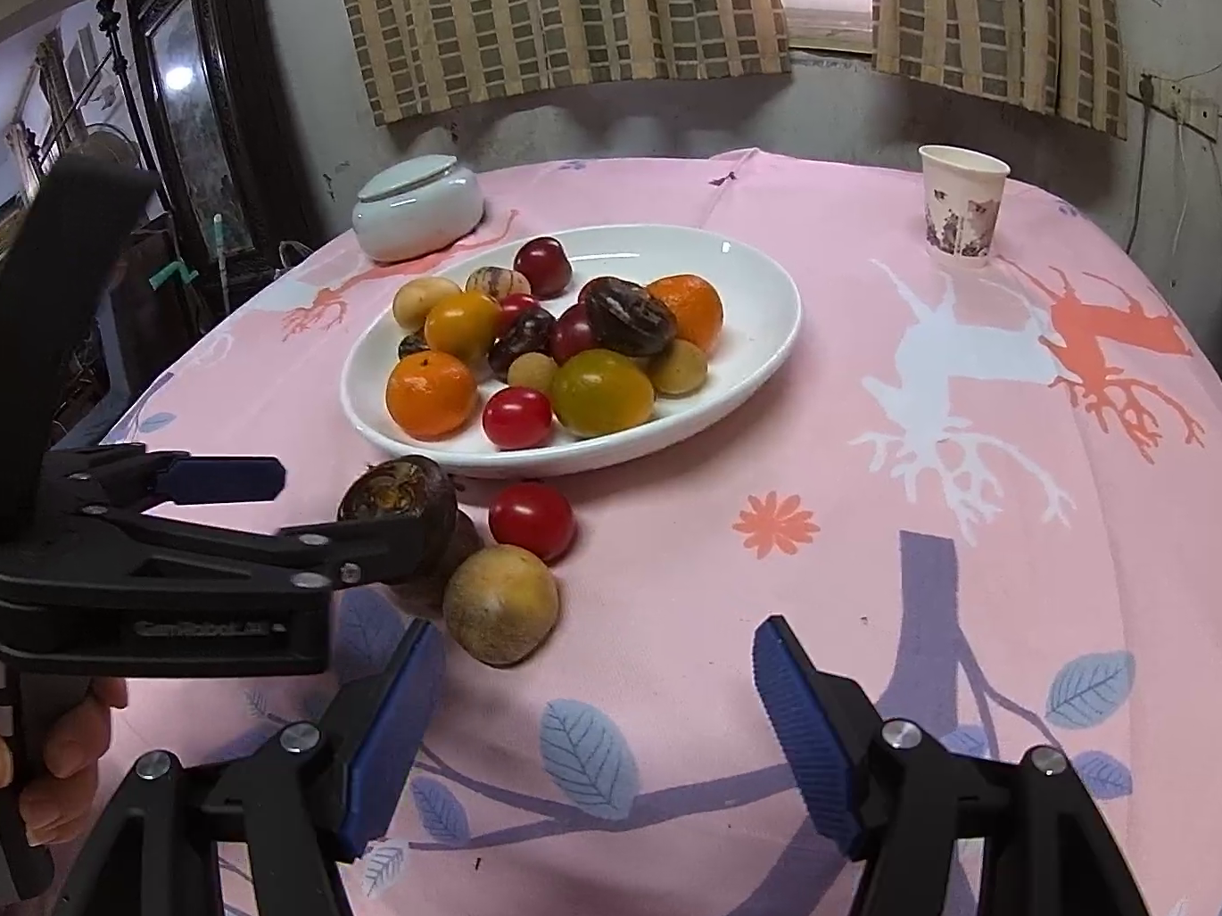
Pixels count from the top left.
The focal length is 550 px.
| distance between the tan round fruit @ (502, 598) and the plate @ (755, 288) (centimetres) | 23.1 |
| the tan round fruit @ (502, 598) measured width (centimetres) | 3.9 |
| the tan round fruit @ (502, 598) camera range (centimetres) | 17.3 |
